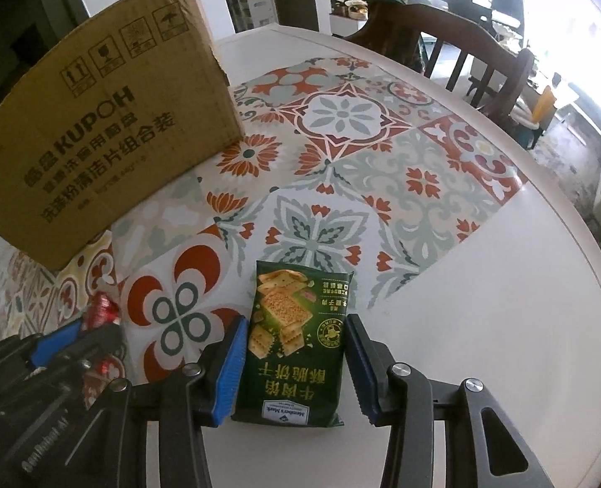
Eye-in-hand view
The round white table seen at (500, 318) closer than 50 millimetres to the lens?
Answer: no
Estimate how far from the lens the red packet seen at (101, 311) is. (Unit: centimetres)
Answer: 12.3 centimetres
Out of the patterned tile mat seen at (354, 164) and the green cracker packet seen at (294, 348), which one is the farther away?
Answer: the patterned tile mat
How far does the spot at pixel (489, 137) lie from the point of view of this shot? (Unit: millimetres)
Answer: 181 millimetres
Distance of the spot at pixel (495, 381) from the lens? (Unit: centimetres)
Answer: 9.7 centimetres
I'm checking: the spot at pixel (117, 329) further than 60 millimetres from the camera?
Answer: yes
